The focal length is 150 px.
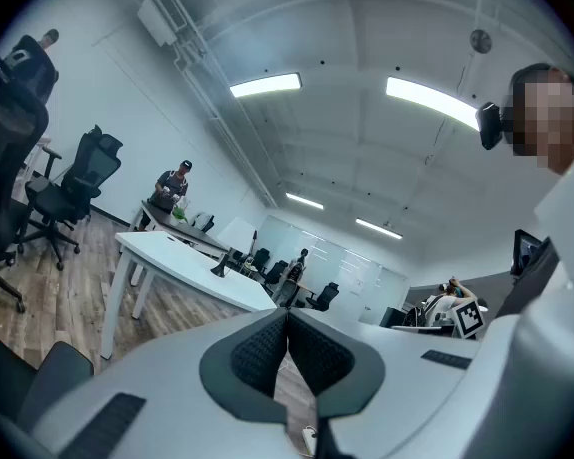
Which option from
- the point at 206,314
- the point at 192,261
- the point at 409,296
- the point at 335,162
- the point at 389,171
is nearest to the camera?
the point at 192,261

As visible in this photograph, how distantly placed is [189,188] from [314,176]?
11.693 ft

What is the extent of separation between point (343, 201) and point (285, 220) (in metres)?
2.122

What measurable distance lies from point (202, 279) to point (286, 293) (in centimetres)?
326.8

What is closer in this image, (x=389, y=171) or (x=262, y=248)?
(x=389, y=171)

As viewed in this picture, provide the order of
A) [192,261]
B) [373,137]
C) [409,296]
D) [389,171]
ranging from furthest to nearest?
[409,296] → [389,171] → [373,137] → [192,261]

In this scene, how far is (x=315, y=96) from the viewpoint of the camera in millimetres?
2263

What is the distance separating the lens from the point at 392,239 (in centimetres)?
424.1

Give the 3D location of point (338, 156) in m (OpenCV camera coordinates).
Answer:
(1.252, -1.780, 3.388)

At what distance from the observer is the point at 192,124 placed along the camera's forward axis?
2.552m

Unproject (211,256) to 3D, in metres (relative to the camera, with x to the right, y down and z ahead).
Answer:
(-2.339, 0.834, 4.354)

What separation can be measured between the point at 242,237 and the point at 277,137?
3.946 meters

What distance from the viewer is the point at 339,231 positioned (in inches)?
189.37

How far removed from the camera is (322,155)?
364.4cm

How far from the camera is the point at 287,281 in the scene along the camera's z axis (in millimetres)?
3595

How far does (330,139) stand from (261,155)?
86.03 inches

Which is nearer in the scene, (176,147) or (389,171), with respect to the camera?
(176,147)

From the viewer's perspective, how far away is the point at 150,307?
1.032 metres

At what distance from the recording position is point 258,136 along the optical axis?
2954 millimetres

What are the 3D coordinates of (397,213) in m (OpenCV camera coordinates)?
(3.038, -0.452, 3.637)

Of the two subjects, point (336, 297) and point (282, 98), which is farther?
point (336, 297)

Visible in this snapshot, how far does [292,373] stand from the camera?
1.300m

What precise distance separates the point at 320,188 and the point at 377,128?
95.73 inches
